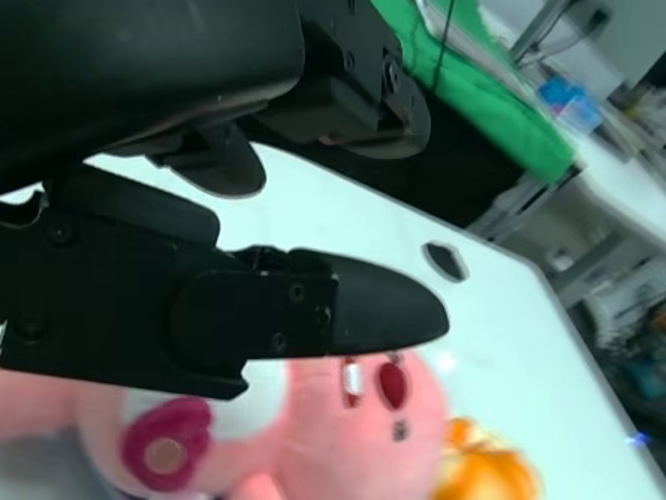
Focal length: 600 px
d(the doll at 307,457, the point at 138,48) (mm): 231
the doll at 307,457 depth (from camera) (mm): 265
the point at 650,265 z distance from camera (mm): 2702
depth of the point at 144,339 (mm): 98
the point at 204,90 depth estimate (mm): 72
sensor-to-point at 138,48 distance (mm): 64
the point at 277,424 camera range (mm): 263
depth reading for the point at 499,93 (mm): 971
